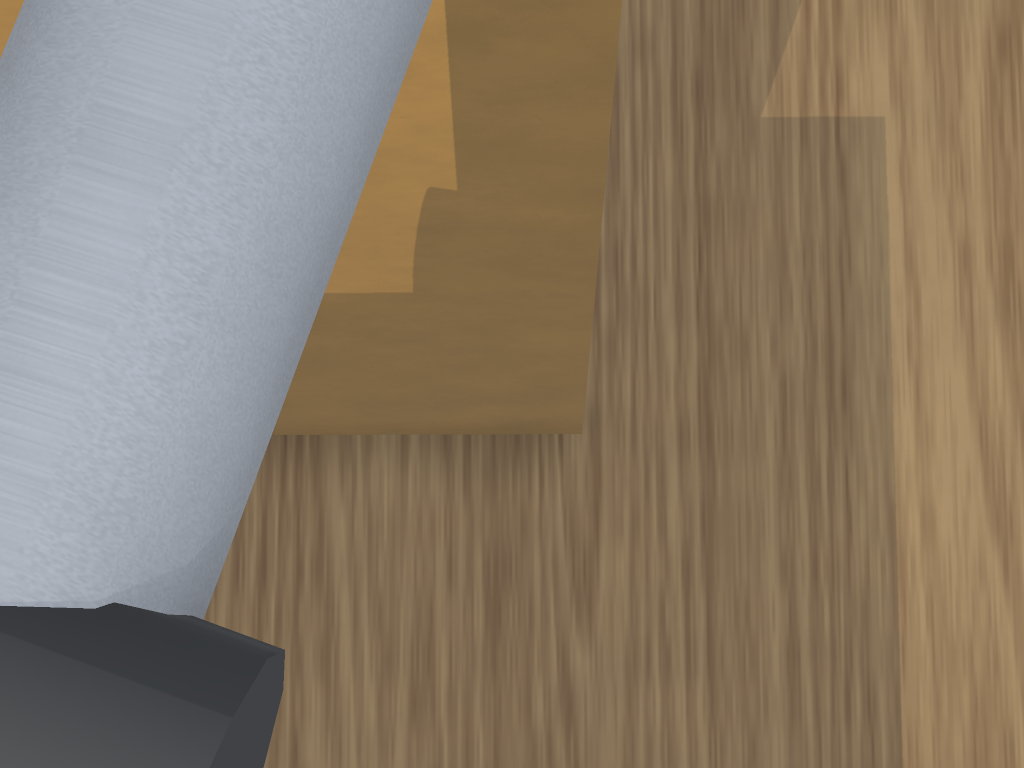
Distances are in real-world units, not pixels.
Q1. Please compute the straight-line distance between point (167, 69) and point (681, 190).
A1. 1.70 metres

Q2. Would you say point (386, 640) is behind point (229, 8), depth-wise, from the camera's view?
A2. Yes

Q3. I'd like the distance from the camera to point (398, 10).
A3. 0.61 metres

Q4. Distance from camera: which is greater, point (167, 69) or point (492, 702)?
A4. Point (492, 702)

